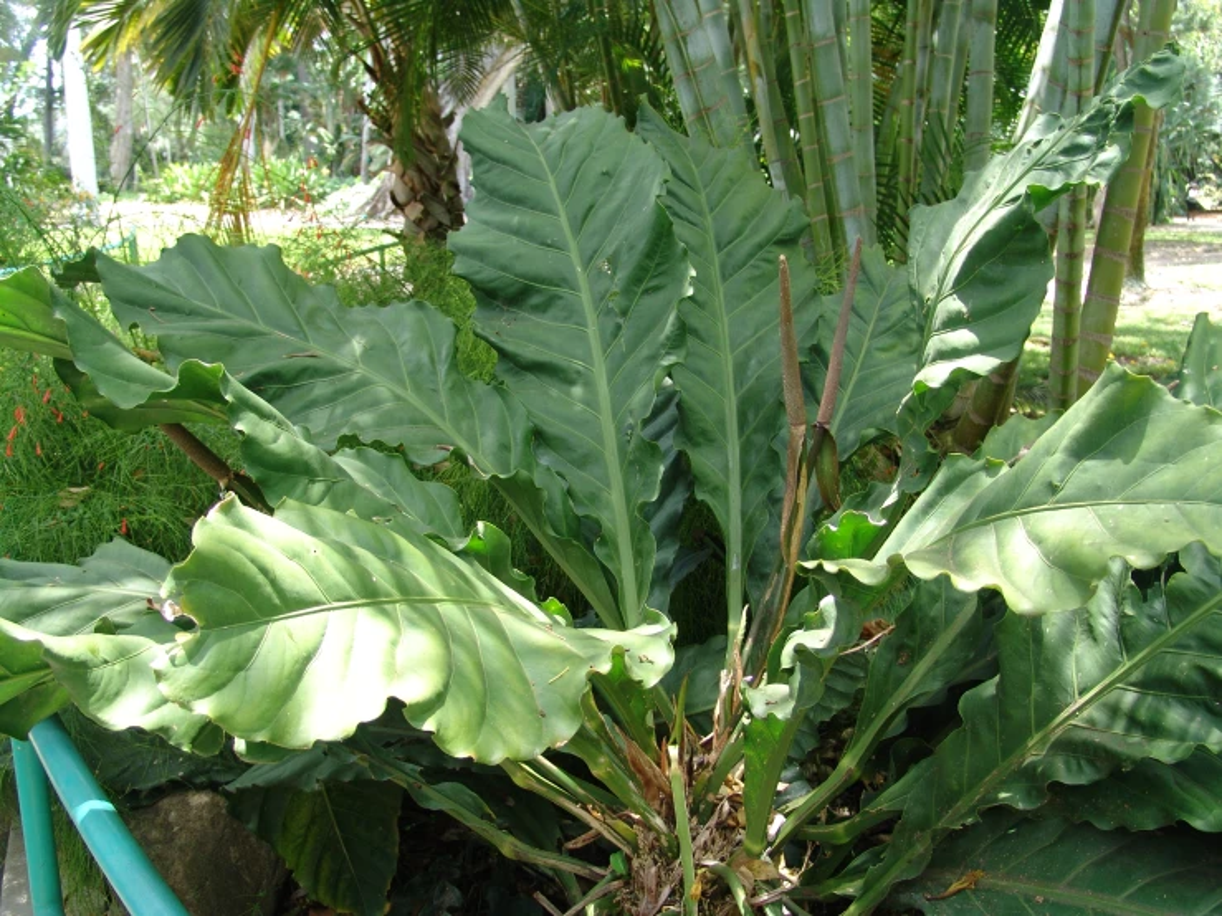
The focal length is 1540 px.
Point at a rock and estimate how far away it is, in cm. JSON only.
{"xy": [209, 855], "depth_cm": 266.4}
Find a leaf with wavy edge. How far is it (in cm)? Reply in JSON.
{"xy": [731, 336], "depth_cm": 282.2}
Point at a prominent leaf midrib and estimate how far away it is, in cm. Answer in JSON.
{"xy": [602, 399], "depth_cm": 273.5}
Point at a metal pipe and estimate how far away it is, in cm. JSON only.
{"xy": [101, 825], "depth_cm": 187.1}
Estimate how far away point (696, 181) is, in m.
2.923
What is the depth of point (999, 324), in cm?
242.4
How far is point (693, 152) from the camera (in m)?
2.947
